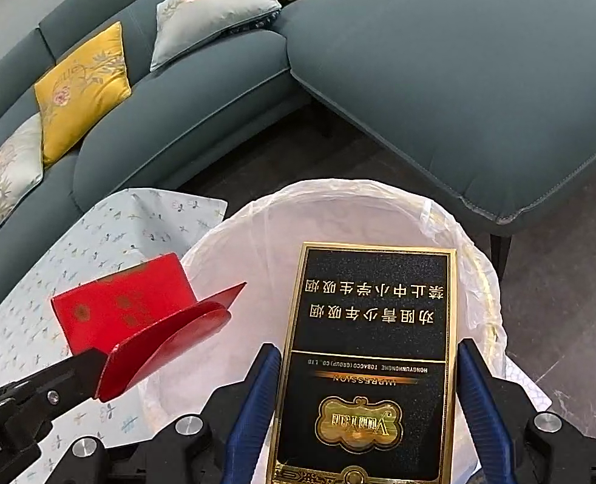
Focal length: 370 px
> which of the point at x=341, y=166 and the point at x=189, y=116 does the camera see from farther away
point at x=341, y=166
> what is distance between the point at x=259, y=151 and the point at x=85, y=278
In m, please. A rough figure will do.
0.92
> At which pixel can you see the cigarette carton, and how far away, in m? Write "skip" for anything that's not in the picture.
x=372, y=372, 0.11 m
